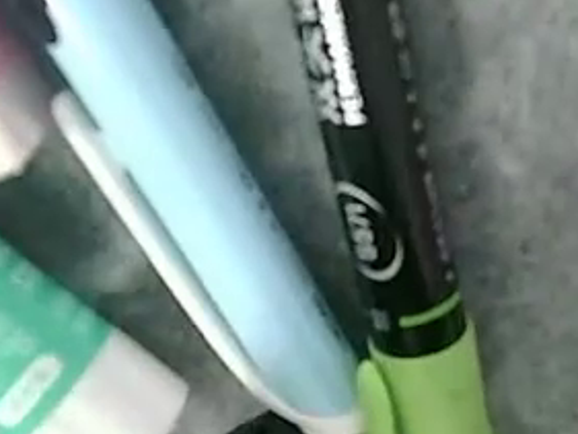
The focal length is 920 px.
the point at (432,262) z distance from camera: 0.099 m
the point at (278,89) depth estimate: 0.103 m
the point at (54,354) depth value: 0.107 m
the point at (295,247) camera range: 0.109 m
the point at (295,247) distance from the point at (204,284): 0.011 m
